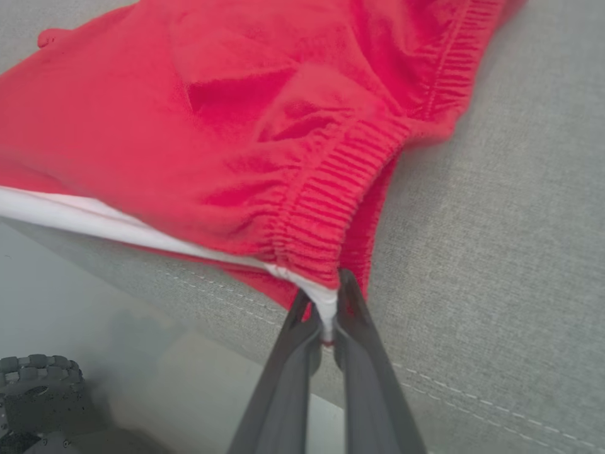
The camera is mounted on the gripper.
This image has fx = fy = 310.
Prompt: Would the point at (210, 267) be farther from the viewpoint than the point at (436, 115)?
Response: yes

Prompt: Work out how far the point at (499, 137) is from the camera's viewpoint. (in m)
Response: 0.124 m

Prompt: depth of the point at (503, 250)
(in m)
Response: 0.112 m

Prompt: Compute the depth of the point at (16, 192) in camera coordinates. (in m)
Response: 0.164 m

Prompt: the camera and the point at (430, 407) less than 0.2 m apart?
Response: yes

